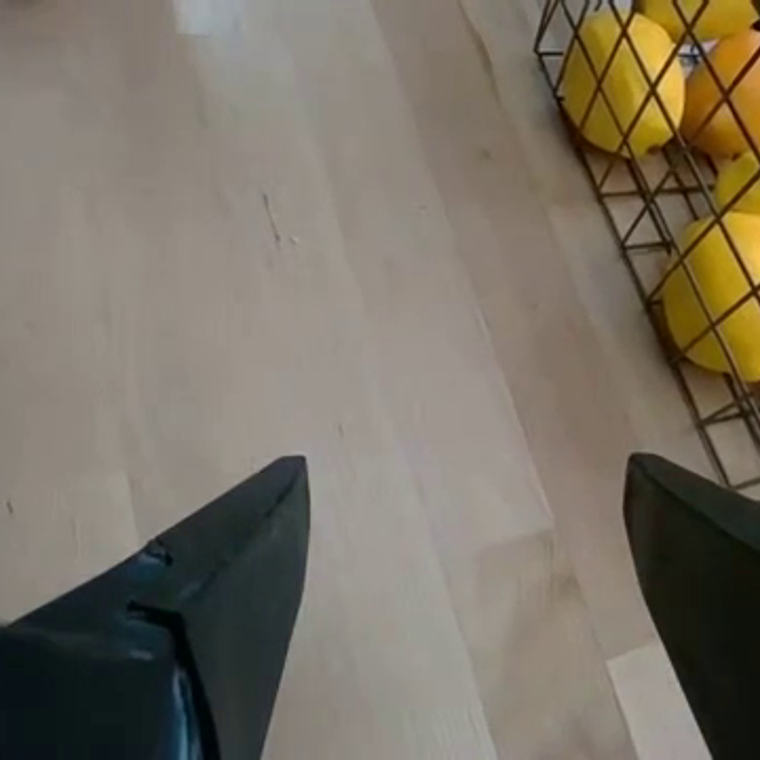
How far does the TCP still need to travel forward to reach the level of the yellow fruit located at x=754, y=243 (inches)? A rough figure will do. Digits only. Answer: 7
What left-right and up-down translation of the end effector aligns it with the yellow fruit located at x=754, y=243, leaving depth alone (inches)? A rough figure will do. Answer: right 5, then up 0
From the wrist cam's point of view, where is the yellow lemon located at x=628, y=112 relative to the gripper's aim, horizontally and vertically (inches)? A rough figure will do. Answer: right 4, then up 2
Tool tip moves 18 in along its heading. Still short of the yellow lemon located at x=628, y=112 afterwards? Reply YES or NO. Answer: NO
